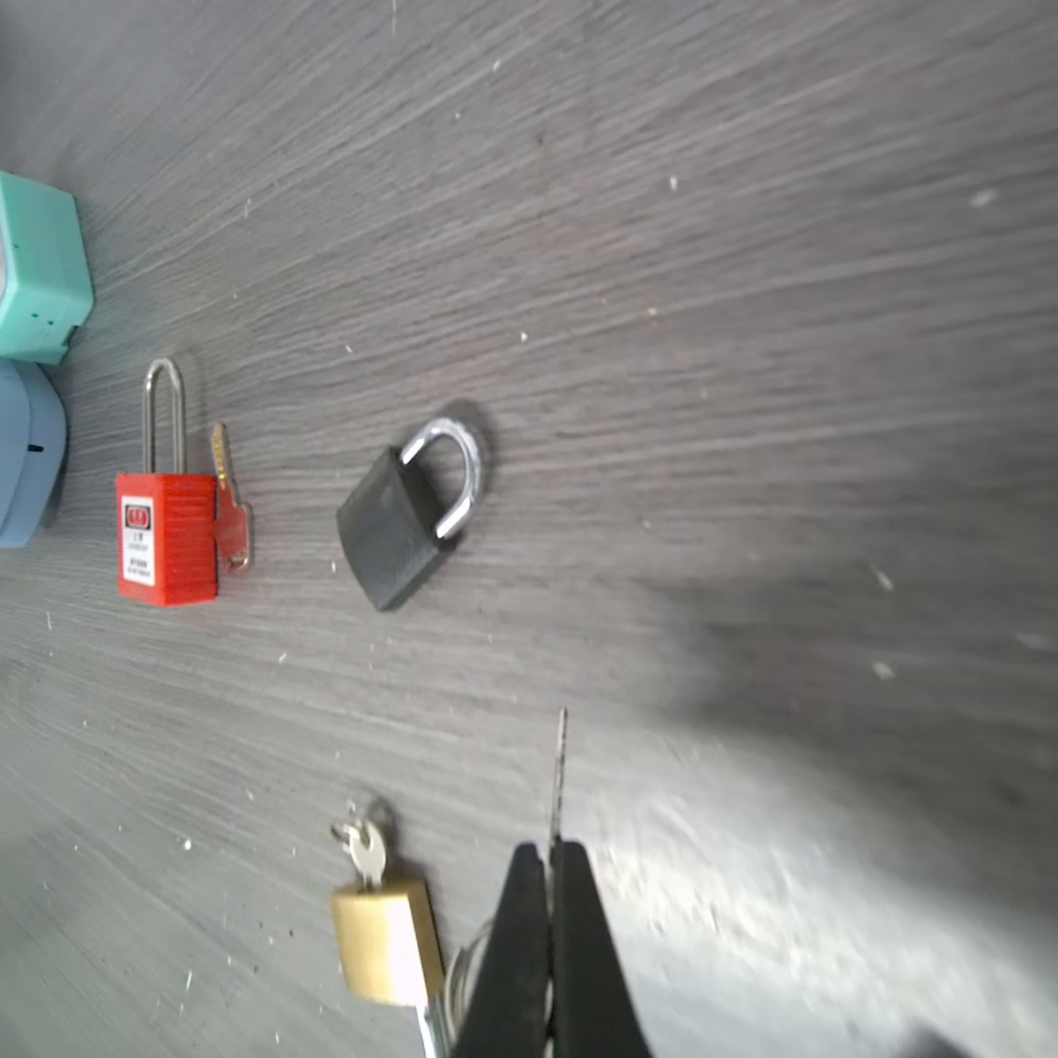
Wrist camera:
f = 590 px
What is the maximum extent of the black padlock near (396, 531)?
50 mm
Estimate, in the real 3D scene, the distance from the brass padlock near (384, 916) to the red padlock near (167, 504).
151 mm
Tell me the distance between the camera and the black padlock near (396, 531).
153 mm
